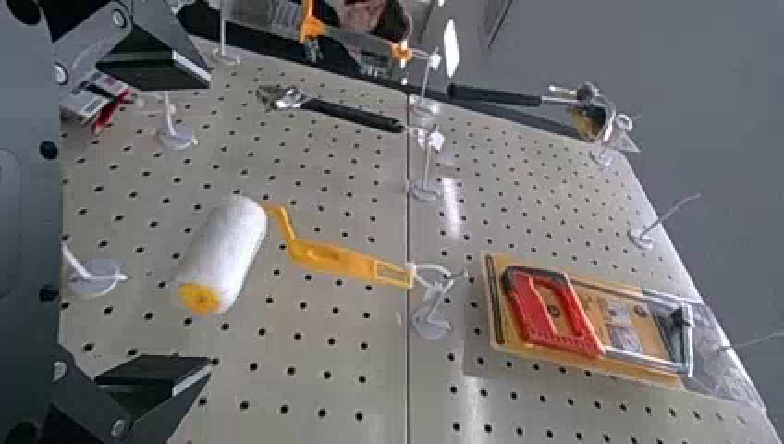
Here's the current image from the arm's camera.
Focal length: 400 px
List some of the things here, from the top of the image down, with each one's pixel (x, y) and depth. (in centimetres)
- orange clamp: [311, 26]; 50.0 cm
- orange clamp: [398, 52]; 52.4 cm
- white pegboard hook: [220, 54]; 54.5 cm
- white pegboard hook: [420, 108]; 61.0 cm
- white pegboard hook: [622, 124]; 59.9 cm
- white pegboard hook: [171, 135]; 42.9 cm
- white pegboard hook: [433, 139]; 42.3 cm
- white pegboard hook: [640, 237]; 55.2 cm
- paint roller: [211, 272]; 24.4 cm
- white pegboard hook: [91, 278]; 31.3 cm
- white pegboard hook: [428, 320]; 37.4 cm

